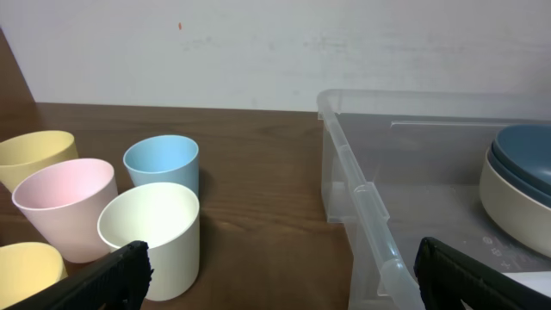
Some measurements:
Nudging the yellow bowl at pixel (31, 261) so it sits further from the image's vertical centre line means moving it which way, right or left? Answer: left
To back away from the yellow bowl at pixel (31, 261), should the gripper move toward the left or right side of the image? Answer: right
